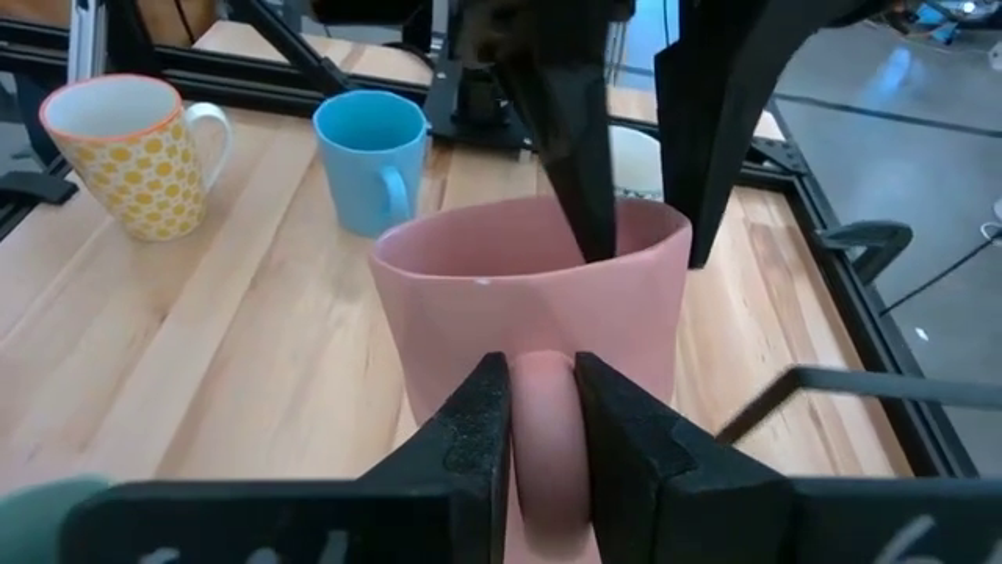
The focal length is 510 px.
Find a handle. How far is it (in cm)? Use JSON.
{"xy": [548, 422], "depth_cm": 9.0}
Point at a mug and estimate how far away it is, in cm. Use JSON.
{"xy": [116, 118], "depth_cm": 38.6}
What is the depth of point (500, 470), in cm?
7.4
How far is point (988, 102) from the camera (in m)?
3.08
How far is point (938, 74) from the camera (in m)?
3.27
